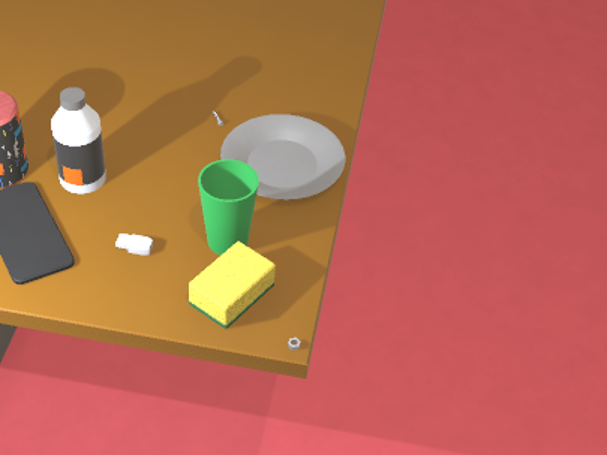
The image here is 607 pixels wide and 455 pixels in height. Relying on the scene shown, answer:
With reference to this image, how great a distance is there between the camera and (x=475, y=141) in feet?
9.599

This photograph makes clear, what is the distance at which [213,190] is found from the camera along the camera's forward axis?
1303mm

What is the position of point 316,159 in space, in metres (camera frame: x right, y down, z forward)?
(0.018, -0.092, 1.444)

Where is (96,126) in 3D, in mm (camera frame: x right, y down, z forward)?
(-257, -126, 1323)

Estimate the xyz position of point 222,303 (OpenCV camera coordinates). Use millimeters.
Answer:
(-93, 87, 1219)

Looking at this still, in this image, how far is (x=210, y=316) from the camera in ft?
4.092

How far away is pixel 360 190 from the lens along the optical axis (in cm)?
276.7

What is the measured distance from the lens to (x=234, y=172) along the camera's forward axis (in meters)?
1.294

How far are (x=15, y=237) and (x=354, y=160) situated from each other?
1621mm

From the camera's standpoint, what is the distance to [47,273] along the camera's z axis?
1.276 meters

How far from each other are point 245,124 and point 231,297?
1.061 ft

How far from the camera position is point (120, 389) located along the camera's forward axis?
2.301 meters

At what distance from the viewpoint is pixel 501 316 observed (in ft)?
8.227

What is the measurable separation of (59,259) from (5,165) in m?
0.155

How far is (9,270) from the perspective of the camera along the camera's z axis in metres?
1.274
